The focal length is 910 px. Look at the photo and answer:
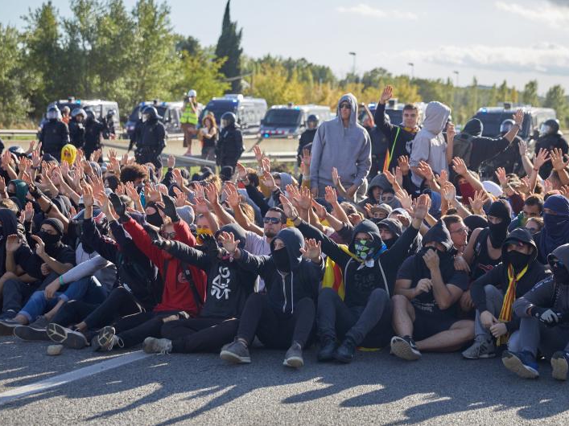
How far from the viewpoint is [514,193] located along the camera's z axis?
10346 mm

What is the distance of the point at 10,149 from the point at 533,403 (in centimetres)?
1251

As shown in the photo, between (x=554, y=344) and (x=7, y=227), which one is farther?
(x=7, y=227)

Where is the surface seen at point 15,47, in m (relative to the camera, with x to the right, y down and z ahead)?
(-16.05, -9.87, 54.54)

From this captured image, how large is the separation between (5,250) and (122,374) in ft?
10.9

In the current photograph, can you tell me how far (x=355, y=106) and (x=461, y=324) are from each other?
4294 millimetres

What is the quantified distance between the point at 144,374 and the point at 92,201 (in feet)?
7.25

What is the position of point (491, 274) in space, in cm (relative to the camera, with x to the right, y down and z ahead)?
(185, 55, 814)

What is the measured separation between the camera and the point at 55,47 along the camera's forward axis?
55.4 metres

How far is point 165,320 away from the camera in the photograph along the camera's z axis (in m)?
8.42

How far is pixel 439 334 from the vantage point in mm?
8121

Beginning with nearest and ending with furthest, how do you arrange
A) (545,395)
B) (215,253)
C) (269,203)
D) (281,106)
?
(545,395), (215,253), (269,203), (281,106)

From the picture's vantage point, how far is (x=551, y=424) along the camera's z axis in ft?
20.5

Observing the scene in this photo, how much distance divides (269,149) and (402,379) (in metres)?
24.4

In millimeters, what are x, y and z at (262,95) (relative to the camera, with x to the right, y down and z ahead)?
(-1547, -8395, 65007)

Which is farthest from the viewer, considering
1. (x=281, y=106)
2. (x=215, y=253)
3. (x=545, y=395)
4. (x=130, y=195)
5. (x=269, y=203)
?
(x=281, y=106)

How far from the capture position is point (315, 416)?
252 inches

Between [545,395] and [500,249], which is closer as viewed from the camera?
[545,395]

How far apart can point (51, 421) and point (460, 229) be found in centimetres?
416

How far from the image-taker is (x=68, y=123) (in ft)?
66.9

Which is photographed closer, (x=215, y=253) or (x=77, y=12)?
(x=215, y=253)

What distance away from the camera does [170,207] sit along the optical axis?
8.80m

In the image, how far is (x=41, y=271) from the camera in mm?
9740
